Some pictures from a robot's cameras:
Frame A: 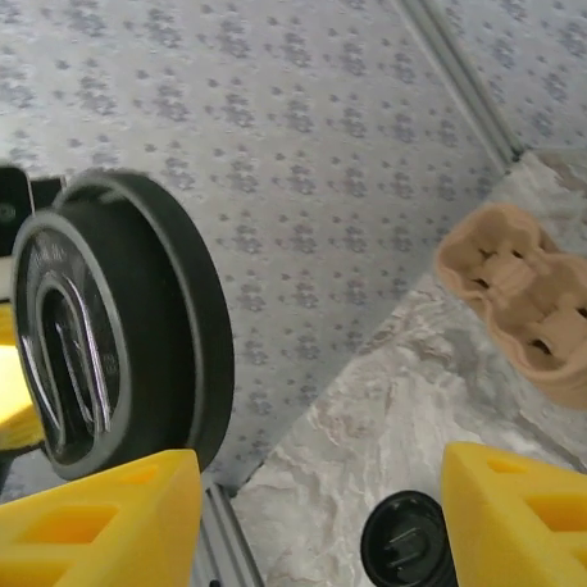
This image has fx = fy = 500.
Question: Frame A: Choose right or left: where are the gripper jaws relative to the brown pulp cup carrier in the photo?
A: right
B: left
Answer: B

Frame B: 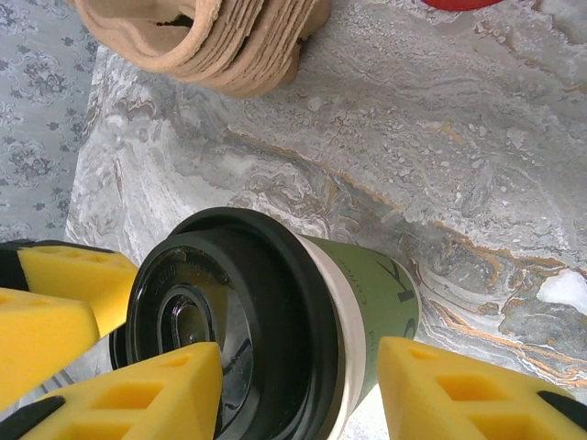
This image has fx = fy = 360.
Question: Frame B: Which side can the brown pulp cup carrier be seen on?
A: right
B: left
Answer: B

